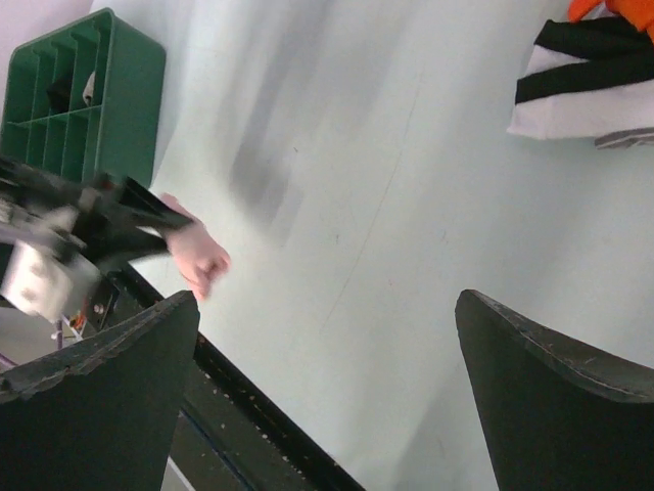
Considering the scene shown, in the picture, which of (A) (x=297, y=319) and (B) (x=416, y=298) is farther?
(A) (x=297, y=319)

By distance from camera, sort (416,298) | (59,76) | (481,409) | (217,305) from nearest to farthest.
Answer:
(481,409)
(416,298)
(217,305)
(59,76)

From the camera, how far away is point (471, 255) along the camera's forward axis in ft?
1.171

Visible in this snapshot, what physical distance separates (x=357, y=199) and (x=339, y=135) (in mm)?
70

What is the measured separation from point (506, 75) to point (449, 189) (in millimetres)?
101

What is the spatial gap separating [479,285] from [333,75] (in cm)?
25.6

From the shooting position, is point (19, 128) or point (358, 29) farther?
point (19, 128)

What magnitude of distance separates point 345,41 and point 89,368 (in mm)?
433

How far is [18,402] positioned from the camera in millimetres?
63

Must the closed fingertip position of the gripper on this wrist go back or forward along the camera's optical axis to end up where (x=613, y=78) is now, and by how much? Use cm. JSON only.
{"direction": "forward", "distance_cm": 12.3}

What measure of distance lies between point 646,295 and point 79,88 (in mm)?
701

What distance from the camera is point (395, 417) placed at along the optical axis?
381 millimetres

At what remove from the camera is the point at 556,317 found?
0.319 m

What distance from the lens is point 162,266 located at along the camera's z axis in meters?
0.578

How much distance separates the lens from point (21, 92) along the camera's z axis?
708mm

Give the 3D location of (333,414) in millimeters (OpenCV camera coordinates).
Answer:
(6, 161, 416)

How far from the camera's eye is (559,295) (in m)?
0.319

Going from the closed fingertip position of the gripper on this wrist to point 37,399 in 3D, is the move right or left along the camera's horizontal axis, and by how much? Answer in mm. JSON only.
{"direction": "left", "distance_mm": 45}

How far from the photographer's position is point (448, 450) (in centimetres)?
35.4

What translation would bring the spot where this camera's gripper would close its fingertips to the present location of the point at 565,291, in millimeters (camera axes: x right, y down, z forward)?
(174, 15, 168)

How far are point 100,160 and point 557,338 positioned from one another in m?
0.566

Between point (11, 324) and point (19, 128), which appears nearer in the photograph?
point (19, 128)

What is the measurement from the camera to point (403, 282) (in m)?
0.388

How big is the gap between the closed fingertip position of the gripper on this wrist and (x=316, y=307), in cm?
29.1

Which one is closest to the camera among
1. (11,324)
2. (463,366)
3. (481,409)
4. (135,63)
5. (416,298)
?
(481,409)

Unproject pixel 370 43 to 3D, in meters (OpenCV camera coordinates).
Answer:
(0.042, -0.197, 0.428)

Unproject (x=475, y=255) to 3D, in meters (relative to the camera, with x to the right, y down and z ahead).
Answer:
(0.121, 0.008, 0.356)
